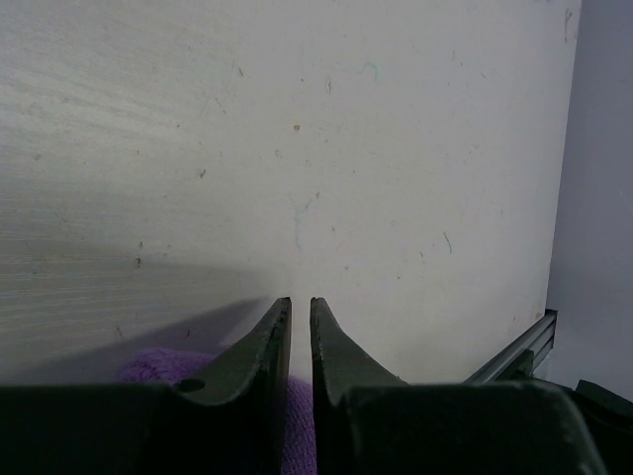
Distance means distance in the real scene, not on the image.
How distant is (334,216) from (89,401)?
0.160 metres

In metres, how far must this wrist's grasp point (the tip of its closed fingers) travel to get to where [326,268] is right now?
0.042

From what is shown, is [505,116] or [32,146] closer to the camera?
[32,146]

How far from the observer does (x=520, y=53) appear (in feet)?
1.269

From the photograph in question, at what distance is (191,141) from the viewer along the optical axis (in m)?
0.126

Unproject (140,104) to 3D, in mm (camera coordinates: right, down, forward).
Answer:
(-54, -40, 113)

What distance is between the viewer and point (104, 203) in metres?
0.108

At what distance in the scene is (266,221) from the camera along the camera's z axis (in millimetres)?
155

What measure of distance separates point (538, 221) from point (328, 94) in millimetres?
460

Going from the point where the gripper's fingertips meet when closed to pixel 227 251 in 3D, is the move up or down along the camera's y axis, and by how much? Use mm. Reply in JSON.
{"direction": "up", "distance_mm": 20}

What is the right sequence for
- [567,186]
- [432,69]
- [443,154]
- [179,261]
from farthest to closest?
[567,186] → [443,154] → [432,69] → [179,261]

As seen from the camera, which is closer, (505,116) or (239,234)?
(239,234)

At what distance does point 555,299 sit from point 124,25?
29.84 inches

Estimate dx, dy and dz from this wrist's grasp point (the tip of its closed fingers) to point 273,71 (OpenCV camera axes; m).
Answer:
(-0.011, -0.090, 0.001)

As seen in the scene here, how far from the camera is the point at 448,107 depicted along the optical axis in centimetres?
27.2

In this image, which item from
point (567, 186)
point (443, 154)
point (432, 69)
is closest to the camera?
point (432, 69)

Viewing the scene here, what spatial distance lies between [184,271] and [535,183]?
487mm

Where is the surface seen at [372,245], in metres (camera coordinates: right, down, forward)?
(0.028, 0.003, 0.216)

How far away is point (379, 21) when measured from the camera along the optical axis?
0.650 feet

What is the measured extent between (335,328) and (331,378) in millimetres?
35

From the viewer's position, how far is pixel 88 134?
0.103 m

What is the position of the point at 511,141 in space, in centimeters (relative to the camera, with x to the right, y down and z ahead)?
(19.5, -10.3, 39.5)

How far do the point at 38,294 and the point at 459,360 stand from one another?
1.082ft

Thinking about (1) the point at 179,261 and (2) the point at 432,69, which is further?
(2) the point at 432,69

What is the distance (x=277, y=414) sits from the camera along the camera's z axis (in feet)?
0.345

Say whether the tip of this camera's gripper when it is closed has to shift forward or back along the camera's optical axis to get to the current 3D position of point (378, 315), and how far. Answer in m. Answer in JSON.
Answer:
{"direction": "forward", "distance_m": 0.081}

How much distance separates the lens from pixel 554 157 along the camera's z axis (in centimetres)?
56.3
